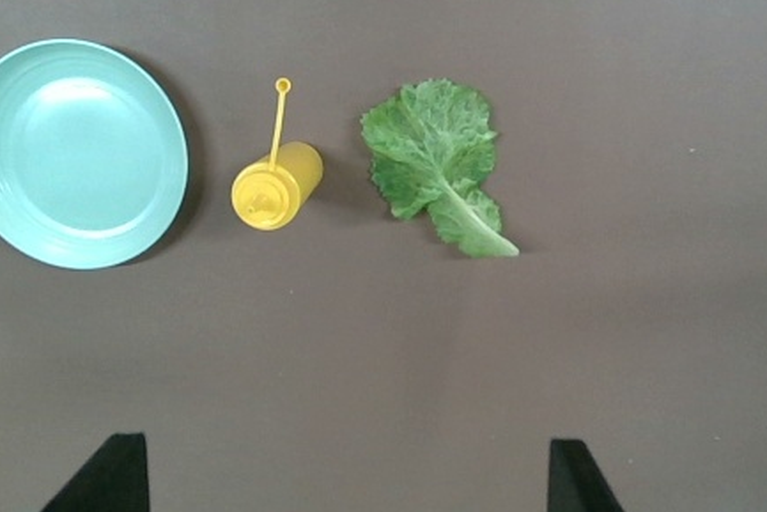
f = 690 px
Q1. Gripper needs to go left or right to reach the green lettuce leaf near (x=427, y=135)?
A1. right

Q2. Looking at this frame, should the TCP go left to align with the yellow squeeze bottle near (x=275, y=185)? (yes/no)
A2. yes

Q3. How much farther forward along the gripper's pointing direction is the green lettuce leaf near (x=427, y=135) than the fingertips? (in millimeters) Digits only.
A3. 436

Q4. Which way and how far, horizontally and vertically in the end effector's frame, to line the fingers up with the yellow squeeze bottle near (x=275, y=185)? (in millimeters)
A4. left by 70, then up by 38

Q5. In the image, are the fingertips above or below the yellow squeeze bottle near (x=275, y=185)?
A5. below

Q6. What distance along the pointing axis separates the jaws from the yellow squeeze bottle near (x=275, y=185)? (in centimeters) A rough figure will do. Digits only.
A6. 31

